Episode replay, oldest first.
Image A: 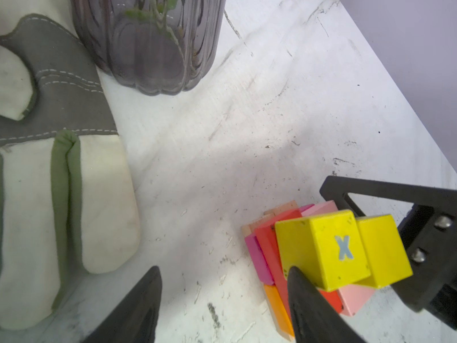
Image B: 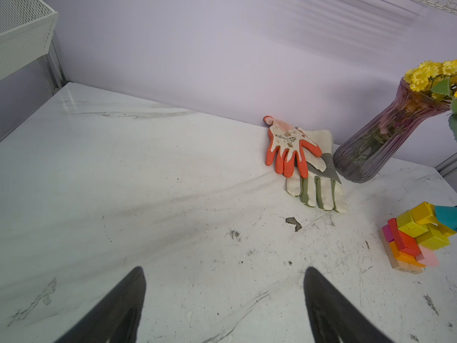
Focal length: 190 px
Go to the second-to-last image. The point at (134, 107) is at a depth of 15.1 centimeters.
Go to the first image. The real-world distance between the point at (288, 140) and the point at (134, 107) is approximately 14.6 centimeters.
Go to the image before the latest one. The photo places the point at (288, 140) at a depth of 20.1 centimeters.
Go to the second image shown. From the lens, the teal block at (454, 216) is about 30.7 centimeters away.
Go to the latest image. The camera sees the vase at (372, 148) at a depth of 44.0 centimeters.
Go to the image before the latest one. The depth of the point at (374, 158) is 24.8 centimeters.
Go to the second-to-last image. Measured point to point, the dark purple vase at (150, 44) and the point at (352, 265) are 15.9 centimeters apart.
